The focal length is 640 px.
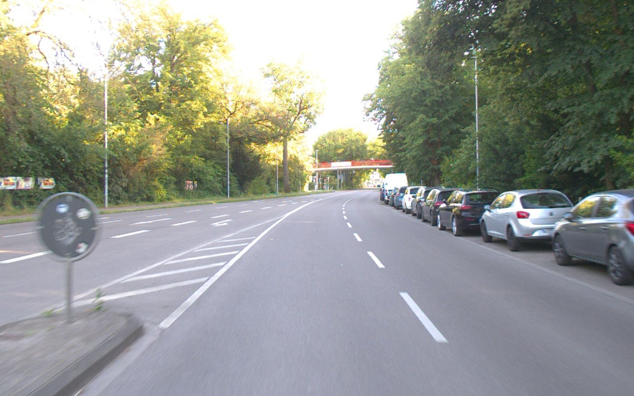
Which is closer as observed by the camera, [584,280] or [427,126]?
[584,280]

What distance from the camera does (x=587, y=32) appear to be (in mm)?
21822

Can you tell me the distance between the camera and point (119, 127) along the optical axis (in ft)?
147

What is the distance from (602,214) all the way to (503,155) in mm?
23195

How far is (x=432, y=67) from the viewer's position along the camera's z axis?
2394 centimetres

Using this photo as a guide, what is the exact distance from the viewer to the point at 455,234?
70.7 ft

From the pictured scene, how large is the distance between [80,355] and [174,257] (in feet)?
28.9

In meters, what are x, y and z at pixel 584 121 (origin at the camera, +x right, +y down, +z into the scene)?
(8.90, -2.44, 21.17)

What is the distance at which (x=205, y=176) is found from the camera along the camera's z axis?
64.2 m

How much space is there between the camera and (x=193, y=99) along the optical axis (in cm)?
5879

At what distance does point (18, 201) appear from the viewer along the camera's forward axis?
32.8m

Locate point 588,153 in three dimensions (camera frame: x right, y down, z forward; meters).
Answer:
(9.09, -1.41, 21.30)

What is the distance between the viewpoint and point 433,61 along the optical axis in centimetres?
2402

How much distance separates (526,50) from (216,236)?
1474cm

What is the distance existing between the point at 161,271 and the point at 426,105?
4952 cm

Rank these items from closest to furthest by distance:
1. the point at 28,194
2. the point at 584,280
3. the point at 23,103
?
the point at 584,280 → the point at 23,103 → the point at 28,194

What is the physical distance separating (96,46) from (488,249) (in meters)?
27.9

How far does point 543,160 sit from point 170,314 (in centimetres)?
2162

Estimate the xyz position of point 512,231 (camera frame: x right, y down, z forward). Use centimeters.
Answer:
(488, 80, 1595)

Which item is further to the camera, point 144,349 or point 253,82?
point 253,82

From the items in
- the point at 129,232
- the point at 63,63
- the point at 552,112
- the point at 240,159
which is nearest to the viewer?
the point at 129,232

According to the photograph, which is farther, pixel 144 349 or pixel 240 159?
pixel 240 159

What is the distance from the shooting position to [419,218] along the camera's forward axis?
30.9 m
